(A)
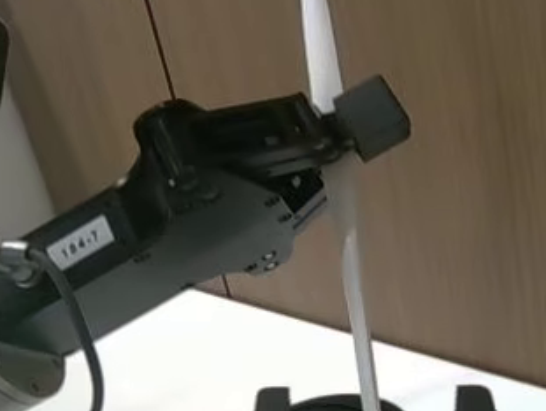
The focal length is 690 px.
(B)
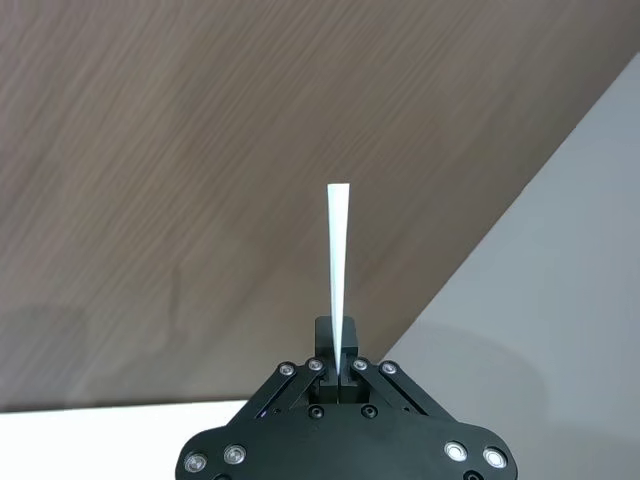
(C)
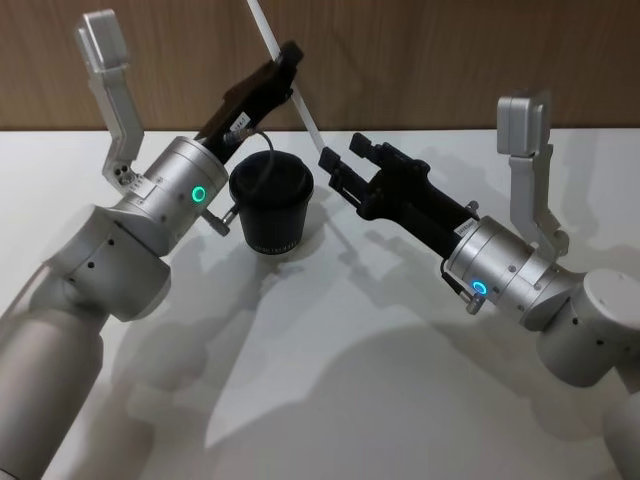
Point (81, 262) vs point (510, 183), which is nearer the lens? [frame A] Point (81, 262)
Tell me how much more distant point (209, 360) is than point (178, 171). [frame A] 14.5 in
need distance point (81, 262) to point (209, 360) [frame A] 14.4 in
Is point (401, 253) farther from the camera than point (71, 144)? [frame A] Nope
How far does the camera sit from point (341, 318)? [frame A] 21.7 in
